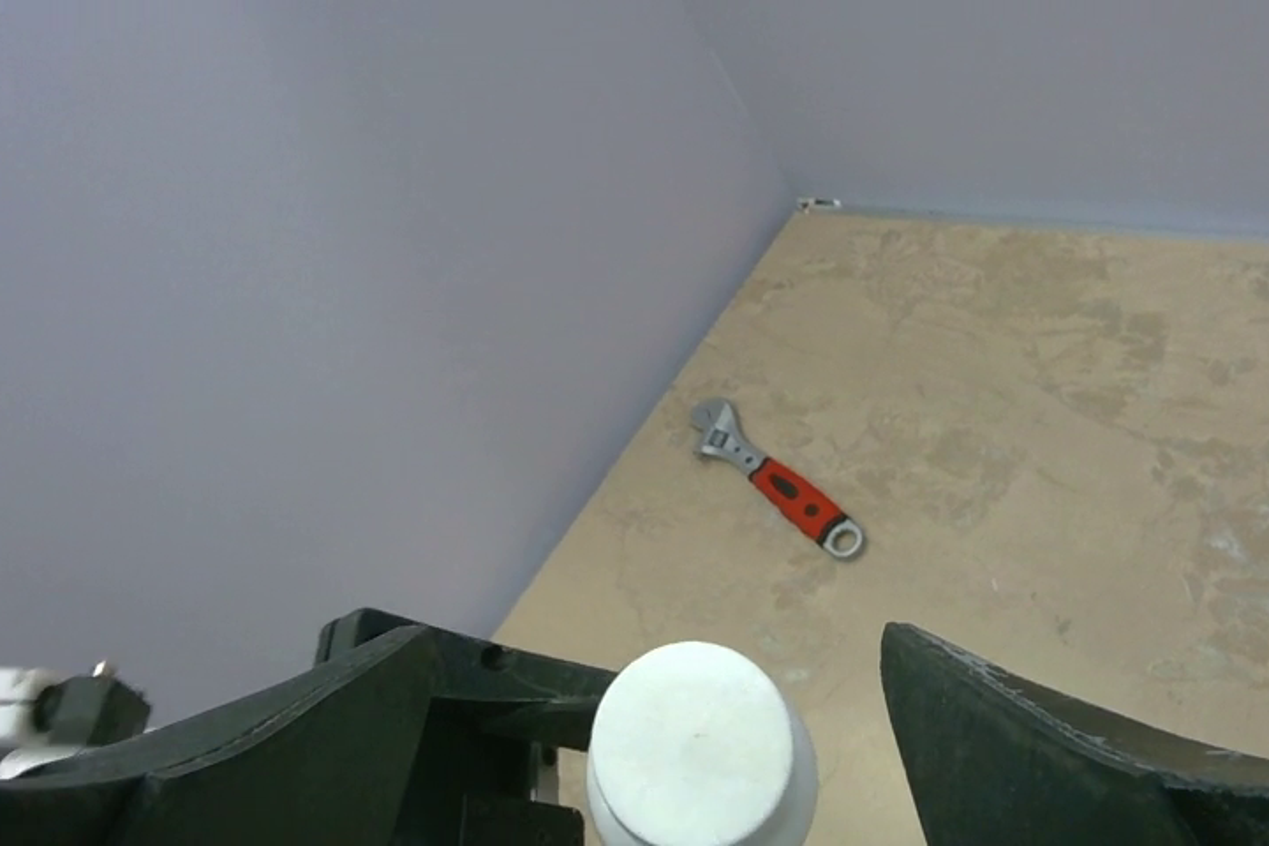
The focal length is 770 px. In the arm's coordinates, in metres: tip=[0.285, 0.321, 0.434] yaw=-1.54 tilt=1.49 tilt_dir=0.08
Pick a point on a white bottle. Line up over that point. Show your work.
White bottle: at (698, 744)
Going straight down, the gripper lands: below the image
Gap right in the image ~ 0.000 m
Gap up in the image ~ -0.019 m, ignoring height (the point only appears above the landing spot because of the viewpoint)
Image right, in the arm's axes = (cos(yaw), sin(yaw)) = (cos(-1.54), sin(-1.54)) = (0.031, -1.000)
Image up, in the arm's axes = (-sin(yaw), cos(yaw)) = (1.000, 0.031)
Move = gap right * image right + gap up * image up = 0.000 * (0.031, -1.000) + (-0.019) * (1.000, 0.031) = (-0.019, -0.001) m
Target = tip + move = (0.285, 0.321) + (-0.019, -0.001) = (0.266, 0.320) m
Length of the move = sqrt((-0.019)**2 + (-0.001)**2) = 0.019 m
Lined up already (within 0.02 m)? 0.019 < 0.02, so yes
